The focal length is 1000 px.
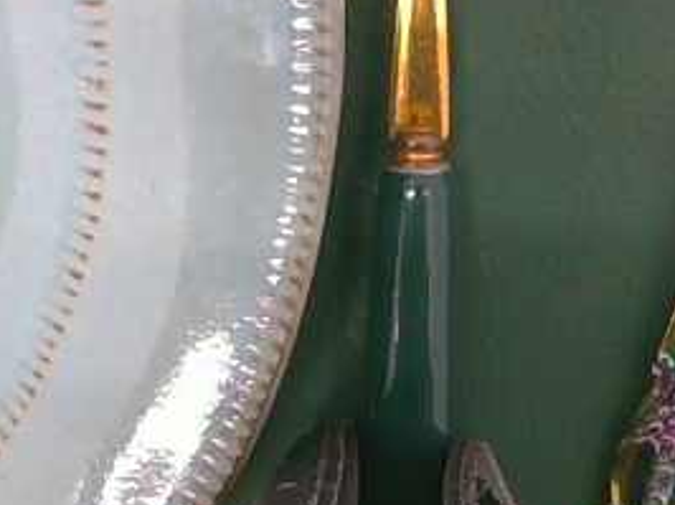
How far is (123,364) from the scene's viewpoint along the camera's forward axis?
5.07 inches

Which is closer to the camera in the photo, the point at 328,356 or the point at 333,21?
the point at 333,21

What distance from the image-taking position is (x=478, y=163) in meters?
0.137

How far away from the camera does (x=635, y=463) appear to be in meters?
0.145

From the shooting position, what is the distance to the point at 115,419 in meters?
0.130

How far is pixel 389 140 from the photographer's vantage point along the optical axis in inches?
5.29

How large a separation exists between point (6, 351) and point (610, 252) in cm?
8.3

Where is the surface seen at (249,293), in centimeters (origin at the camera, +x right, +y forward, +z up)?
(-1.0, 12.4, -0.5)

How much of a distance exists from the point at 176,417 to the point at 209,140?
35mm

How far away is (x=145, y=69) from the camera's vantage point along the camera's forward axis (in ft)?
0.395

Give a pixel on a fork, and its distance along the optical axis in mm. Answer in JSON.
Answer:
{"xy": [422, 31], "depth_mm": 130}

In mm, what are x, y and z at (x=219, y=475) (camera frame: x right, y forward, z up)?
(-15, 129, -29)

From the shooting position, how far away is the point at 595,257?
0.459ft

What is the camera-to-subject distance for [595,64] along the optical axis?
13.4 centimetres

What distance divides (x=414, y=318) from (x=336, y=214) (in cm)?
1.9
